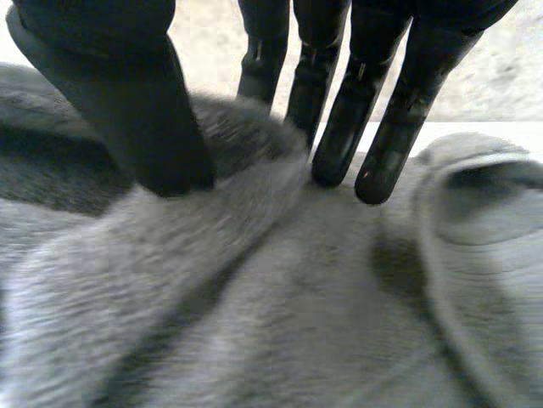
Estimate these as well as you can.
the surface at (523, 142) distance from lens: 17 in.
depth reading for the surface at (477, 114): 21 in.
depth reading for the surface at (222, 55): 27 in.
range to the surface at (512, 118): 20 in.
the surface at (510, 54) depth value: 19 in.
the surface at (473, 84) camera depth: 20 in.
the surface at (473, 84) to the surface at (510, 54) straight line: 2 in.
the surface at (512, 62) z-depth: 19 in.
